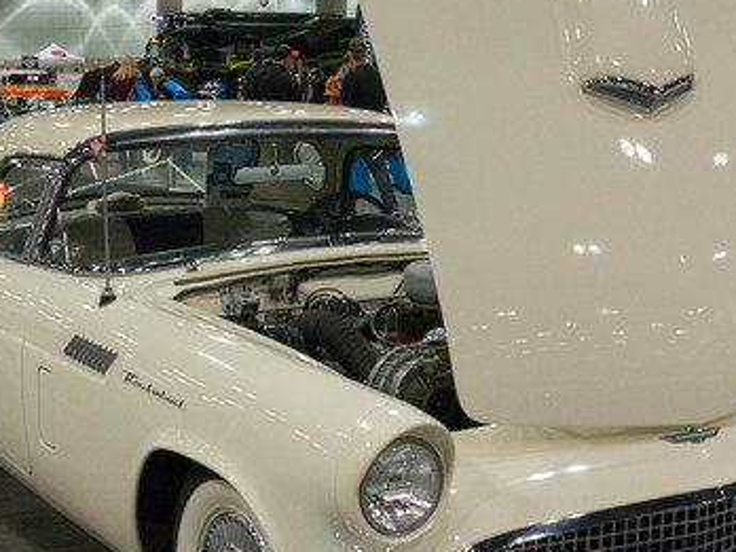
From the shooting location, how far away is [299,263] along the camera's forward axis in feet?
13.7

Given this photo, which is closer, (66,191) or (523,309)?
(523,309)

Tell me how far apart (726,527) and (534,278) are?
724mm

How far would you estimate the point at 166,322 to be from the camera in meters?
3.40

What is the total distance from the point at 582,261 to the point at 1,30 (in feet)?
178

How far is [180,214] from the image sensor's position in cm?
447

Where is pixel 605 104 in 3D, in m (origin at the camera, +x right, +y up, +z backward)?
(0.61, 0.44, -3.38)

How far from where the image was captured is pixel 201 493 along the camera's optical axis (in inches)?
122

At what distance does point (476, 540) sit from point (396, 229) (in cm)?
200

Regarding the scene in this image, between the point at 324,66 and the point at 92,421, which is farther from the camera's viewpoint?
the point at 324,66

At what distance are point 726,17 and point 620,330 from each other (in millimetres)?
1087

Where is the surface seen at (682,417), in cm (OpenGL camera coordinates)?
(73, -33, -309)

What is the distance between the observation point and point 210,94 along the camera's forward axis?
72.3 ft

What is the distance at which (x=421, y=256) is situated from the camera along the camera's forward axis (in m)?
4.48

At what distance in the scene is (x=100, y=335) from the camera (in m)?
3.51

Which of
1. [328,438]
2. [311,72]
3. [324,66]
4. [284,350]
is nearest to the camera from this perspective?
[328,438]

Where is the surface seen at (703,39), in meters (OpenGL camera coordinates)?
(0.91, 0.64, -3.60)

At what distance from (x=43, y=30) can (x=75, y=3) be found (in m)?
1.75

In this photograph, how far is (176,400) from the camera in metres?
3.10

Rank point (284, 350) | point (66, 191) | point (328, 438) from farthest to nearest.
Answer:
point (66, 191) > point (284, 350) > point (328, 438)

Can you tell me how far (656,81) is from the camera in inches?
134

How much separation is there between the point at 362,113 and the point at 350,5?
3200 cm
